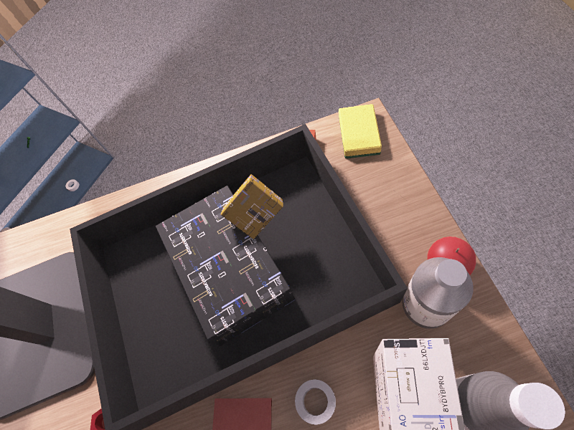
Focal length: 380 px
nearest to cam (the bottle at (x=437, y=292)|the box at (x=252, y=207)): the bottle
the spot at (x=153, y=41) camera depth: 233 cm
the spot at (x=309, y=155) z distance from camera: 65 cm
